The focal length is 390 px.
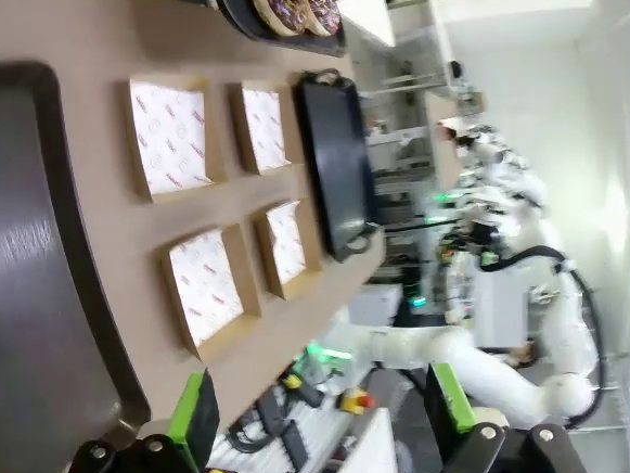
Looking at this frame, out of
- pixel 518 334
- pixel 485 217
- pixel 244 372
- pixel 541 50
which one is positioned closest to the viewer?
pixel 244 372

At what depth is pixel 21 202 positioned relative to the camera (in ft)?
0.93

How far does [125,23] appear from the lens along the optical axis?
38.3 centimetres

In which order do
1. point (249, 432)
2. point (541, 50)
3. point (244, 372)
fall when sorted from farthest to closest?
point (541, 50)
point (249, 432)
point (244, 372)

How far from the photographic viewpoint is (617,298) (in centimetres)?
333.1

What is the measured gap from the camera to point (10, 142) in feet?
0.89

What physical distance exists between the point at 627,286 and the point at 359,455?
11.826 feet

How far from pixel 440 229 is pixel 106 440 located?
2528 mm

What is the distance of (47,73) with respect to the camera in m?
0.28

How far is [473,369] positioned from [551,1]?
4116 mm

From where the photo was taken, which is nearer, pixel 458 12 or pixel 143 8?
pixel 143 8

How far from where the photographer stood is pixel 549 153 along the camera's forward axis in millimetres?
3874

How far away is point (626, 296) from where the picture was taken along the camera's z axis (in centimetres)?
308.2

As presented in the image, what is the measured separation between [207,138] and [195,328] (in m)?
0.25

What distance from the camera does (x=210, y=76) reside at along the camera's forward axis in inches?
20.37

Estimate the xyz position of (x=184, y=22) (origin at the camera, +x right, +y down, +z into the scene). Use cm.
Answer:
(-18.2, -29.8, 47.0)

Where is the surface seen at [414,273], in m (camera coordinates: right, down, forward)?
(0.659, 0.246, 2.530)

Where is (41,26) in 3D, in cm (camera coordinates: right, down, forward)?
(-27.9, -21.5, 28.8)

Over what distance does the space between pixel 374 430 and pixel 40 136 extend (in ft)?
4.13

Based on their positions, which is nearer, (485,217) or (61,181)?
(61,181)

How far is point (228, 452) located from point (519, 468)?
0.74 meters

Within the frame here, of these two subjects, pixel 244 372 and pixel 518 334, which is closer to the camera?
pixel 244 372

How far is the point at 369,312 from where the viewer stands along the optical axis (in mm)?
2414
